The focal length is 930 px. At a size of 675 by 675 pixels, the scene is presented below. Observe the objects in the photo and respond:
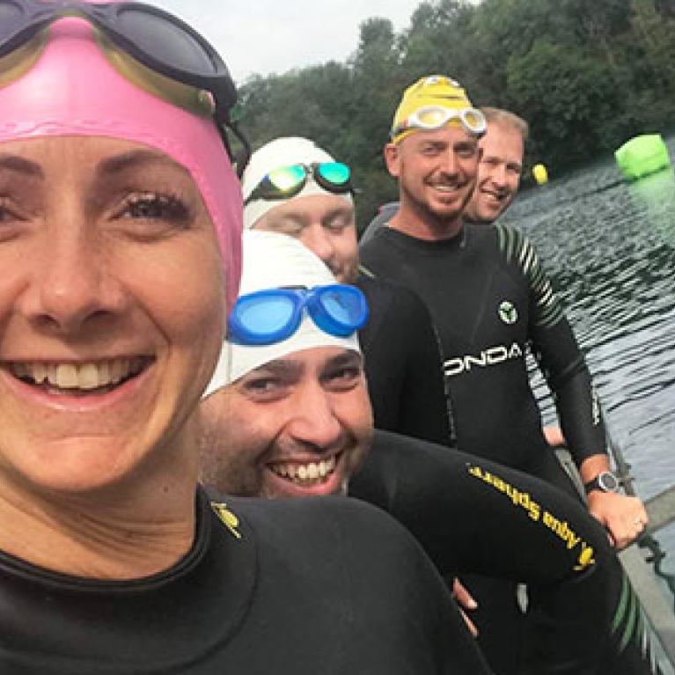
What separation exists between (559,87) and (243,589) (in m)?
67.7

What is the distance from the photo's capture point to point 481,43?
2923 inches

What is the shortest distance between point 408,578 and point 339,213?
196 cm

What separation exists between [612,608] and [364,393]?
32.6 inches

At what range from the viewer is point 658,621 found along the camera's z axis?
3.61 metres

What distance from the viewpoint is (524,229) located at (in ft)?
104

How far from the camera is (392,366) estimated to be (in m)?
2.88

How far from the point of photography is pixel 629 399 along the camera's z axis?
9.00 metres

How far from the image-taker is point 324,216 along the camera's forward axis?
3260 millimetres

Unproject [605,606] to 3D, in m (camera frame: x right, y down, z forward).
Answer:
(0.64, 0.65, 2.24)

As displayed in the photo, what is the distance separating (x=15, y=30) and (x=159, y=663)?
78 cm

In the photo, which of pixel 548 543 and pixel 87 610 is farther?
pixel 548 543

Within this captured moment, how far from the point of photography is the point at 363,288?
3098mm

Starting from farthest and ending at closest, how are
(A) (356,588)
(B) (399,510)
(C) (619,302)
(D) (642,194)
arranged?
1. (D) (642,194)
2. (C) (619,302)
3. (B) (399,510)
4. (A) (356,588)

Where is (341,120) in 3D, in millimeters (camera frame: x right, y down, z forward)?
(281, -17381, 74562)

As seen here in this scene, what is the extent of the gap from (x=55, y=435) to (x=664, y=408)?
7.81m

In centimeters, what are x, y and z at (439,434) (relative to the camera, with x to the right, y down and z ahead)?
(33, 31, 301)

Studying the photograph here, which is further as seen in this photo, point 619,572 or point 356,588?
point 619,572

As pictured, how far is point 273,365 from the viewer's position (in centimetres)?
204

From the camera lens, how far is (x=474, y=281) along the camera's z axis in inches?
153

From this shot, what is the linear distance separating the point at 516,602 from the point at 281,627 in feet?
7.13

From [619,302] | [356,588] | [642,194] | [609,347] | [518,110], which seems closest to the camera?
[356,588]

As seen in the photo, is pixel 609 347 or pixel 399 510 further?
pixel 609 347
